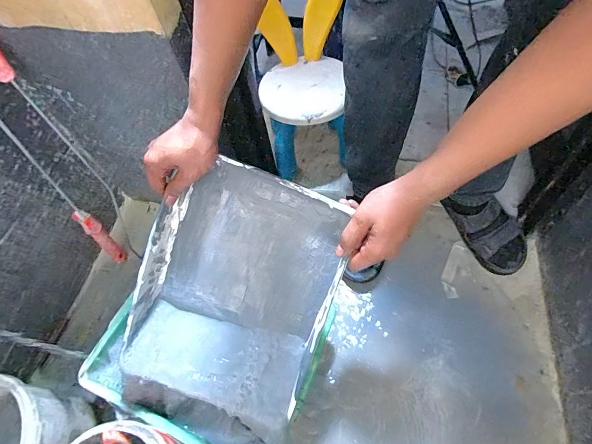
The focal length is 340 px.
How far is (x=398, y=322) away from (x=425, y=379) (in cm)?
11.8

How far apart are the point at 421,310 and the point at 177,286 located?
1.639ft

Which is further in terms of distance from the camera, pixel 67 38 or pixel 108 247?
pixel 108 247

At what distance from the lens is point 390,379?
26.49 inches

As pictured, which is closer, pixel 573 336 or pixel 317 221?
pixel 317 221

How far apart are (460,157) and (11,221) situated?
0.784 metres

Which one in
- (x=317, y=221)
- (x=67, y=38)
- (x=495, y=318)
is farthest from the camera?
(x=495, y=318)

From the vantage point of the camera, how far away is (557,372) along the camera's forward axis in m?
0.622

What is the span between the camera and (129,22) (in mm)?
481

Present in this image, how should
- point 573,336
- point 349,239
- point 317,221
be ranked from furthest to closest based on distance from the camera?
point 573,336
point 317,221
point 349,239

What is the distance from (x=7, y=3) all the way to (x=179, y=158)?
36.4 cm

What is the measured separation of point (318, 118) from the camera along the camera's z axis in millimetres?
747

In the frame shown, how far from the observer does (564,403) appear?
0.589 m

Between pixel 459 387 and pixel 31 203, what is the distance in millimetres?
924

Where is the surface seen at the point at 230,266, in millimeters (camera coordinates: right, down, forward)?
(-100, 69, 536)

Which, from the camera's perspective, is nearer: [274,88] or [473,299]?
[473,299]

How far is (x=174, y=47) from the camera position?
0.511m

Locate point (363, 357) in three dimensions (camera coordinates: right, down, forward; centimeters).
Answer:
(14.0, 27.9, 69.4)

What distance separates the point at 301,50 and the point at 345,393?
2.552 feet

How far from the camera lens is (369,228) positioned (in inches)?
16.42

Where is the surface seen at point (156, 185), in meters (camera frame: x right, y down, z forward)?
(-0.196, -0.052, 0.493)

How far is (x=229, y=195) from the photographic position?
1.643ft

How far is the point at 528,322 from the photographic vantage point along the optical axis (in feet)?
2.240
